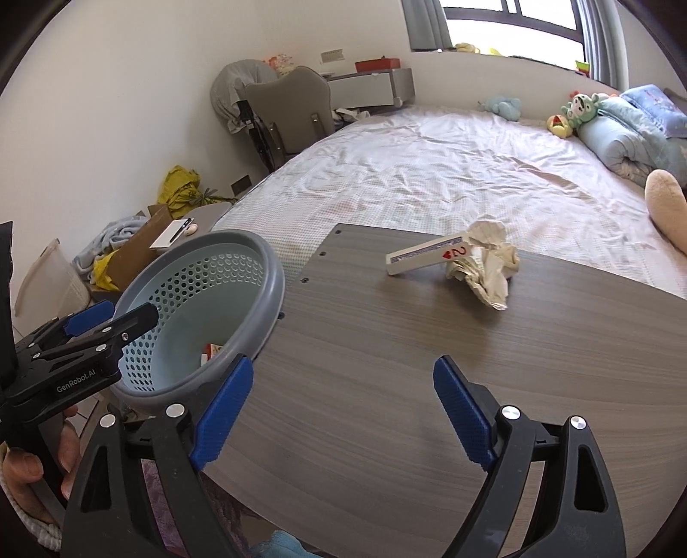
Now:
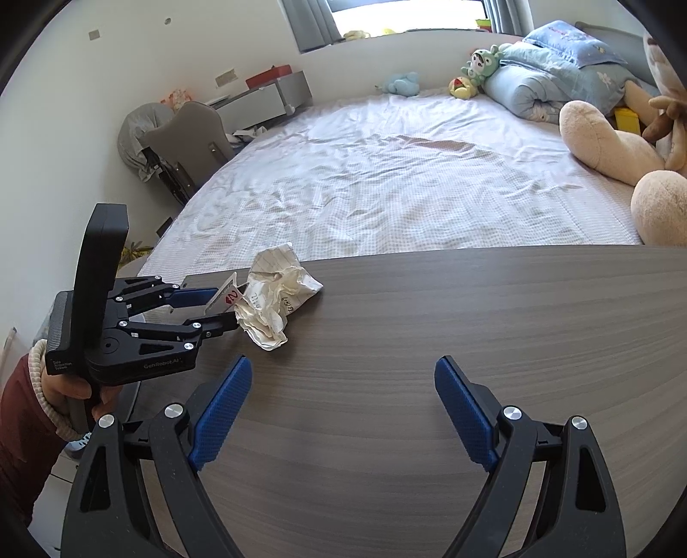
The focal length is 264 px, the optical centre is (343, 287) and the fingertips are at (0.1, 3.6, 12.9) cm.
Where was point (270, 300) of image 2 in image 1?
[493, 266]
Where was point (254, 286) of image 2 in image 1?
[473, 249]
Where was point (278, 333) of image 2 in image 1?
[503, 297]
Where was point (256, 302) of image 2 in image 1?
[480, 264]
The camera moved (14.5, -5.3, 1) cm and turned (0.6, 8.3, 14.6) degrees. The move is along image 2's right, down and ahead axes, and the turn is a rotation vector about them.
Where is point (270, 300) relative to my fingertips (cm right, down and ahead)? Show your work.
Match in image 1: (493, 266)
Lens distortion: too large to triangulate
Depth ≈ 19.4 cm
Right of the camera ≈ -5.6 cm
Down from the camera ≈ 1.0 cm
Offset = (right, down, depth) − fingertips = (-5.6, 1.0, 19.4) − (0.1, 3.6, 12.9) = (-5.7, -2.6, 6.5) cm
Would closing now pinch that exact spot? no
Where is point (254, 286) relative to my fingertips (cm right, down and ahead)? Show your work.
Match in image 1: (473, 249)
Lens distortion: too large to triangulate
Depth ≈ 20.7 cm
Right of the camera ≈ -7.3 cm
Down from the camera ≈ -0.1 cm
Offset = (right, down, depth) − fingertips = (-7.3, -0.1, 20.7) − (0.1, 3.6, 12.9) = (-7.4, -3.7, 7.8) cm
Would closing now pinch that exact spot? no
